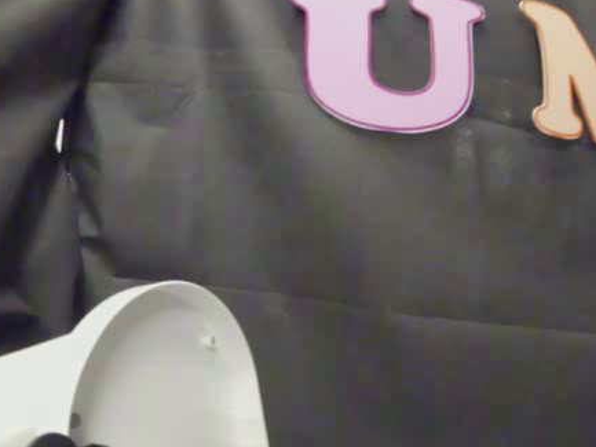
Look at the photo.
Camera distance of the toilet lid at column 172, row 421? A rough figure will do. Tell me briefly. I'd estimate 39 cm.
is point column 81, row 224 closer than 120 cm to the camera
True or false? true
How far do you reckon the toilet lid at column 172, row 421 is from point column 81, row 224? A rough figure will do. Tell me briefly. That's roughly 42 cm.
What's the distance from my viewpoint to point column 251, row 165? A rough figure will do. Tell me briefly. 70 cm or so.
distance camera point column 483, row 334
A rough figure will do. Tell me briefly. Looks like 68 cm.
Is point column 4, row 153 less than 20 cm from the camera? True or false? false
